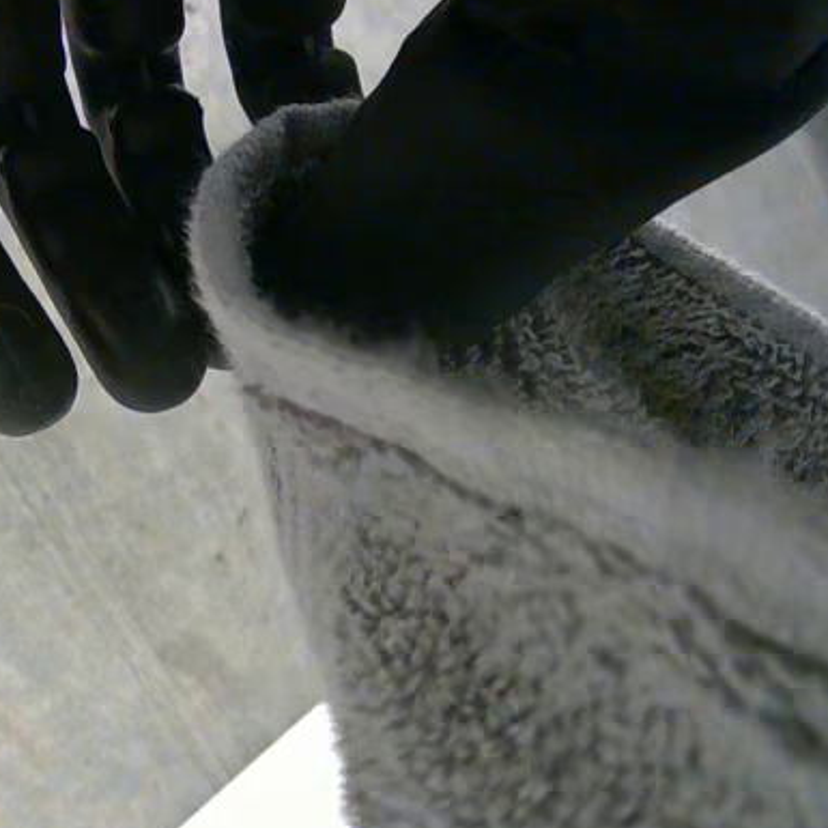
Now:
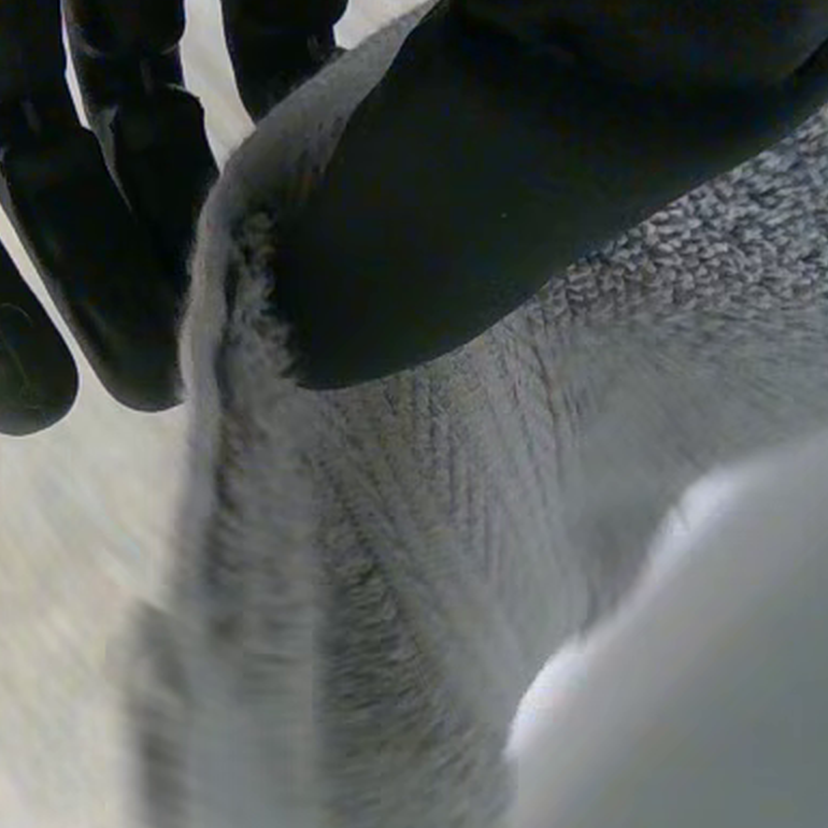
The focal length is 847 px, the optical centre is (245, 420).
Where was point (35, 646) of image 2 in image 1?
out of view
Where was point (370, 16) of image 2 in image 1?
hidden
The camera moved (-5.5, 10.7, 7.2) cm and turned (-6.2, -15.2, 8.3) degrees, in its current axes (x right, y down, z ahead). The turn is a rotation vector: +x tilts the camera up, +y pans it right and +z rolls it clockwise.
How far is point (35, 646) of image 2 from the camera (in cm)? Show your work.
Same point in image 1: out of view, so can't triangulate
Depth ≈ 56.7 cm
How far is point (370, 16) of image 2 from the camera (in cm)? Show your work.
Same point in image 1: hidden, so can't triangulate
Depth ≈ 63.9 cm
